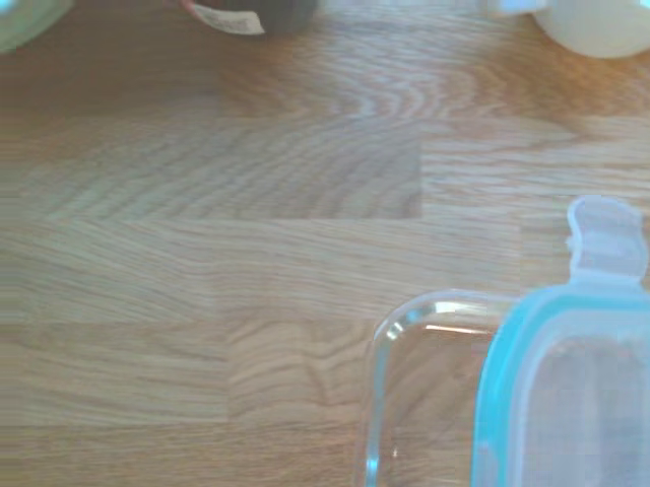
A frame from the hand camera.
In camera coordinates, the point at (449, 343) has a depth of 0.311 m.
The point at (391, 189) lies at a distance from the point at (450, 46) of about 0.079 m.
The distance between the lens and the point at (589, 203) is 0.314 m.
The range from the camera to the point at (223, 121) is 0.309 m.
